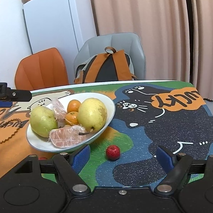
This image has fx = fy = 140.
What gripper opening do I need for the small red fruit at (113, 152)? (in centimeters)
2.5 cm
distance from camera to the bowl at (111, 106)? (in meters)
0.301 m
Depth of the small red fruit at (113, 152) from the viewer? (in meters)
0.226 m
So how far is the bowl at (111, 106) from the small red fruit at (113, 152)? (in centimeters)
10.8 cm
